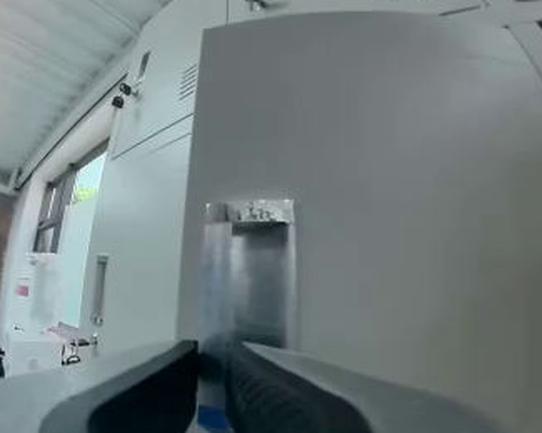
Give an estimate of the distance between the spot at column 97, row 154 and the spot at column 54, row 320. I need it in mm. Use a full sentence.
The segment joining the spot at column 97, row 154 and the spot at column 54, row 320 has a length of 1977 millimeters.
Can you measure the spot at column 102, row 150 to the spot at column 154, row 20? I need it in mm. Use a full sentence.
The 3D distance between the spot at column 102, row 150 and the spot at column 154, row 20 comes to 2302 millimeters.
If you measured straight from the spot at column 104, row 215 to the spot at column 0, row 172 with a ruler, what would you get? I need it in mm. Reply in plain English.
Straight-line distance, the spot at column 104, row 215 to the spot at column 0, row 172: 4831 millimeters.
